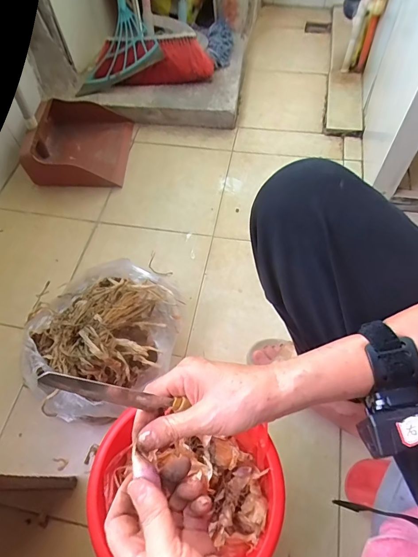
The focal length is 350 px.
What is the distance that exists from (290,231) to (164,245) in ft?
1.773

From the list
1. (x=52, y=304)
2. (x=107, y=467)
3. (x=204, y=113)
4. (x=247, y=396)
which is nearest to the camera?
(x=247, y=396)

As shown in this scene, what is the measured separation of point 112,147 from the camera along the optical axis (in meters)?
1.027

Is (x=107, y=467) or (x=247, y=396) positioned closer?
(x=247, y=396)

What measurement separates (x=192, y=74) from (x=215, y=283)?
2.292 ft

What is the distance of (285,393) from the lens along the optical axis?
26.8 cm

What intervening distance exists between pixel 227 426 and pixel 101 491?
0.861ft

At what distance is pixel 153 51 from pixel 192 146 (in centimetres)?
30.2

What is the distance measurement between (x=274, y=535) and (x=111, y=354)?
0.331 meters

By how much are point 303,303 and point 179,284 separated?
18.49 inches

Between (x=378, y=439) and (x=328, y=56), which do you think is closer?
(x=378, y=439)

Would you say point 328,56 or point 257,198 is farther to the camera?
point 328,56

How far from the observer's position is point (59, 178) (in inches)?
36.89

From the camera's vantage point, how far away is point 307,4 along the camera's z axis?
139.7cm

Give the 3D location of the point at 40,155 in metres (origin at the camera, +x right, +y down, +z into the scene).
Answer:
(-0.478, -0.349, 0.999)

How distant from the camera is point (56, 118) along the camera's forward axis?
1.014 meters

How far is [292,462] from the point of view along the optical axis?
0.598m

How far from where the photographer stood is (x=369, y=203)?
328 millimetres

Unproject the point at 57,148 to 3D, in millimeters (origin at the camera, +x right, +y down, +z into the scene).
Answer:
(-446, -381, 1039)

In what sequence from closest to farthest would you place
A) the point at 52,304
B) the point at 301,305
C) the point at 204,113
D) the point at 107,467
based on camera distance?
the point at 301,305 < the point at 107,467 < the point at 52,304 < the point at 204,113

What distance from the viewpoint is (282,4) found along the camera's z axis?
4.690ft

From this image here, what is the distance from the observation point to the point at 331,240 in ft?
1.048

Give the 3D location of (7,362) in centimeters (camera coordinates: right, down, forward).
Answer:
(-40.0, 16.6, 70.0)
